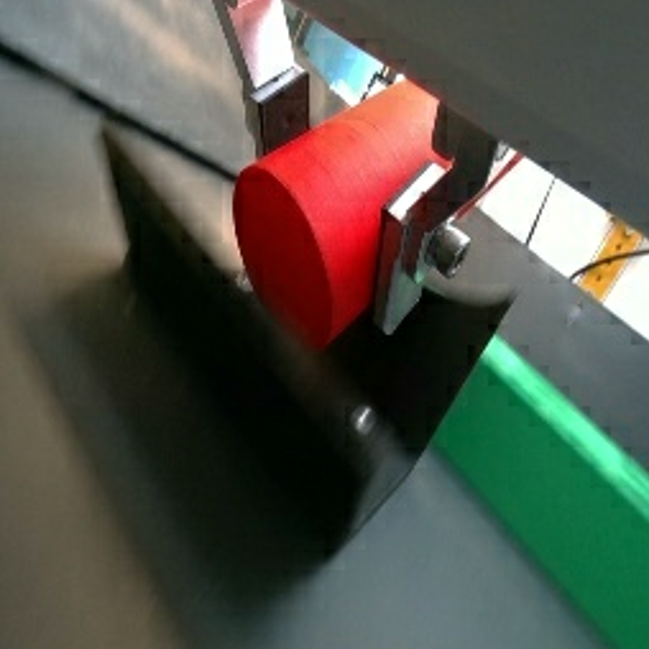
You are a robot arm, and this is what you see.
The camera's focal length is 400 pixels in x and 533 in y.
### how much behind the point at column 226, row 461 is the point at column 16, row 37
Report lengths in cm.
12

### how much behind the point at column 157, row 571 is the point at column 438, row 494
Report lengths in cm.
11

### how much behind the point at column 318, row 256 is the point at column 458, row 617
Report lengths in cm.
3

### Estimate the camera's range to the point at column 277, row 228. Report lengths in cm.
11

